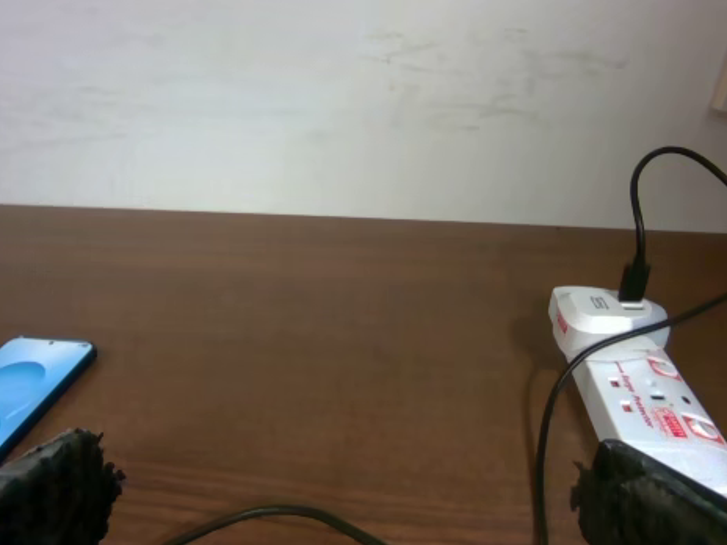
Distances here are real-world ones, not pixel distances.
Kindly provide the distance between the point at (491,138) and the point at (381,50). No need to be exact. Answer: about 16cm
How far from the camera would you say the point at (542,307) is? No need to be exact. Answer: about 46cm
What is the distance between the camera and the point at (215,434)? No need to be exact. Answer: about 32cm
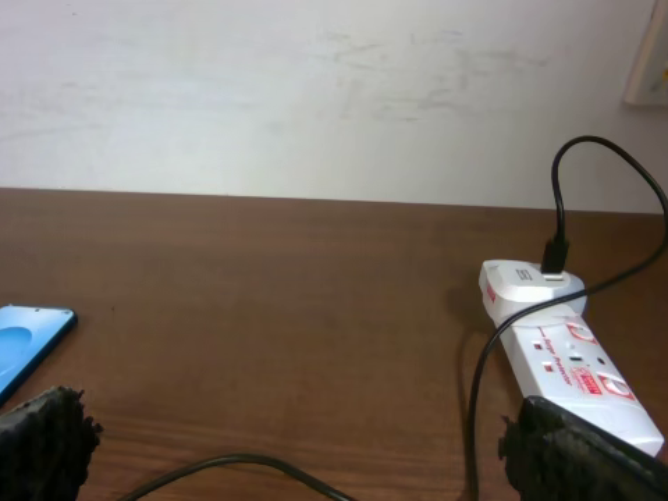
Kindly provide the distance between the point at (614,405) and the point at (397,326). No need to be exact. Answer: about 16cm
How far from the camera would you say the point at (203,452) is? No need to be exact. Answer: about 27cm
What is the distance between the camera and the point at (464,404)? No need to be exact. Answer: about 32cm
